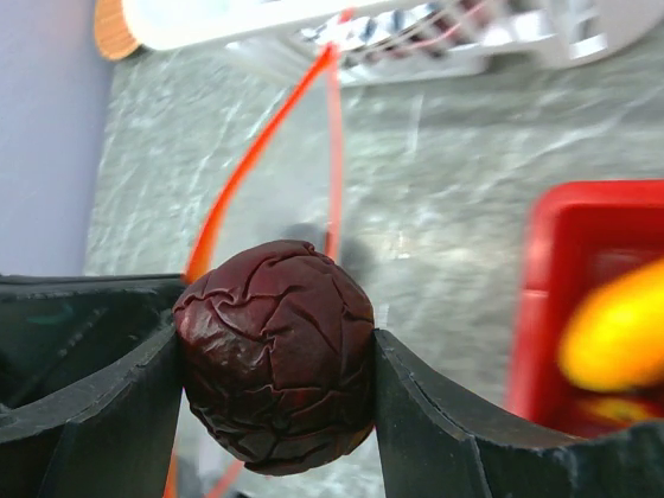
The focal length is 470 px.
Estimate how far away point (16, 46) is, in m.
0.634
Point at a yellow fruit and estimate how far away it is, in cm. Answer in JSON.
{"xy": [612, 343], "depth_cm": 24.0}
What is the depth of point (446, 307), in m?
0.358
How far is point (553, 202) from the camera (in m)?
0.247
